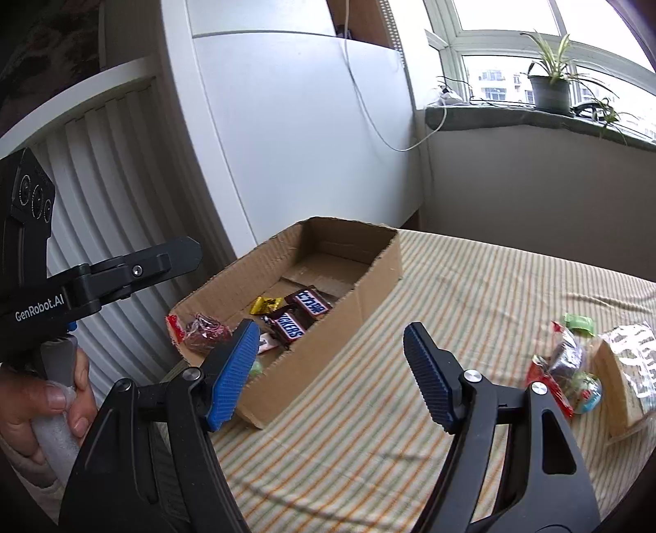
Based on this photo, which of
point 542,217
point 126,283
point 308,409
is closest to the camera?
point 126,283

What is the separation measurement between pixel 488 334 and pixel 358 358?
0.133 m

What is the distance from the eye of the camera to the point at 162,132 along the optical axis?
0.304 meters

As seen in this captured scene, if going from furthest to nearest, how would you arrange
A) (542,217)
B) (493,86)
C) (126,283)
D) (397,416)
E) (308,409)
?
1. (493,86)
2. (542,217)
3. (308,409)
4. (397,416)
5. (126,283)

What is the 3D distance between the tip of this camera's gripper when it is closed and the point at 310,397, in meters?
0.116

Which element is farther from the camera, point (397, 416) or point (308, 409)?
point (308, 409)

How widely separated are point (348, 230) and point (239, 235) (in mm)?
150

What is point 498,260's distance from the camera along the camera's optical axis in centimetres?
28.8

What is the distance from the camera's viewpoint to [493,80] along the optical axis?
2.904ft

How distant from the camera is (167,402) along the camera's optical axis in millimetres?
56

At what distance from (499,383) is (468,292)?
123 millimetres

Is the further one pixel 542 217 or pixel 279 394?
pixel 542 217

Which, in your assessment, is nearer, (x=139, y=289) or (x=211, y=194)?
(x=139, y=289)

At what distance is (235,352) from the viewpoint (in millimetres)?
88

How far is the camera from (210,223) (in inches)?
13.46

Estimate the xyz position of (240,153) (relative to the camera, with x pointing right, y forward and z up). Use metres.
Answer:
(-0.120, 0.307, 0.142)

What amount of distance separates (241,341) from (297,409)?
0.140m

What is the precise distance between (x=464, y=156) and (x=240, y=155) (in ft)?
2.056

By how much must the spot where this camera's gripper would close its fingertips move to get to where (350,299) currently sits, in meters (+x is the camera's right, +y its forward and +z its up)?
(0.018, 0.094, 0.000)

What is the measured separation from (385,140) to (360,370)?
535 mm

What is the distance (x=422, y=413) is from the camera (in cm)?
16.4

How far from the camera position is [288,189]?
0.385 meters

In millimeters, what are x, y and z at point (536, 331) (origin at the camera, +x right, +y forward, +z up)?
(212, 185, -74)

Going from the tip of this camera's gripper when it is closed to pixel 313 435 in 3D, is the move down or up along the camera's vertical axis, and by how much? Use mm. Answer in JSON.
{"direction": "down", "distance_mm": 107}

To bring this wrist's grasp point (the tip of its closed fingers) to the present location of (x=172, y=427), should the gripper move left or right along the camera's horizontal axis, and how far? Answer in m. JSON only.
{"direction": "left", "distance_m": 0.044}

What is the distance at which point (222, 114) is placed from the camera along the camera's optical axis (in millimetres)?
270

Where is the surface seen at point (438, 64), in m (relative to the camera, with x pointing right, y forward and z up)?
(0.572, 0.937, 1.013)
